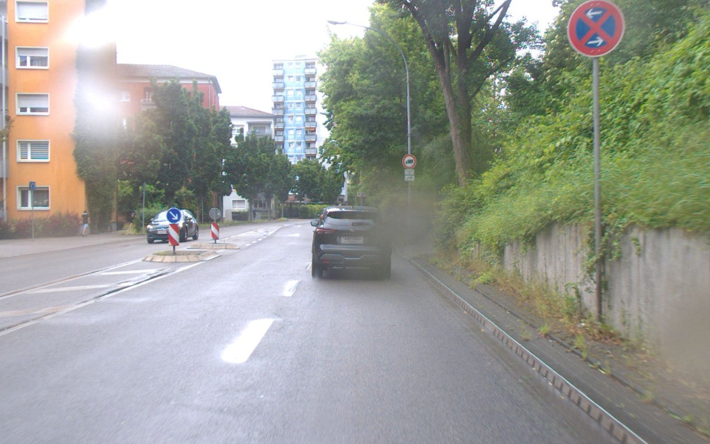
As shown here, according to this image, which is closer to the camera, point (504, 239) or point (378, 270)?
point (504, 239)

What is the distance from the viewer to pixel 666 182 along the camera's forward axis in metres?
6.35

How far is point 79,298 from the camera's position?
41.3 ft

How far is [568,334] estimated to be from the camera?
8136mm

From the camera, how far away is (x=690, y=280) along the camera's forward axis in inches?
249

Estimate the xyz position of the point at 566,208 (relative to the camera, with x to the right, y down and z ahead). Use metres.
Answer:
(2.71, -0.16, 9.49)

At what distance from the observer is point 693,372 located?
19.3ft

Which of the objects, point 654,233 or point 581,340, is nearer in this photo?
point 654,233

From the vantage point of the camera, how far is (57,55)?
46833mm

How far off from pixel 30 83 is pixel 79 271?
109 ft

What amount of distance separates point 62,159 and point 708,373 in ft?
153

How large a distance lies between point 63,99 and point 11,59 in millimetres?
3844

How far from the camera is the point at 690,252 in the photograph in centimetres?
632

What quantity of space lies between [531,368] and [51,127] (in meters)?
45.2

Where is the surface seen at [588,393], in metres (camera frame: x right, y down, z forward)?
(1.87, 1.31, 5.96)

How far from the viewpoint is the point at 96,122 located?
160 ft

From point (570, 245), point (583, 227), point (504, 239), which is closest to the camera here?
point (583, 227)

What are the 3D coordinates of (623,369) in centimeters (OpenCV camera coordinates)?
(233, 122, 644)

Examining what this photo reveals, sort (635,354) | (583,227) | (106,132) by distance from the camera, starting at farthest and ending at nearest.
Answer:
(106,132)
(583,227)
(635,354)

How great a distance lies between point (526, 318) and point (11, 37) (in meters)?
45.4

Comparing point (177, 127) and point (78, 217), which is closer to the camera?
point (78, 217)

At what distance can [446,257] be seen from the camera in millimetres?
18318

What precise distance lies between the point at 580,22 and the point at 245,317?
5.73 metres
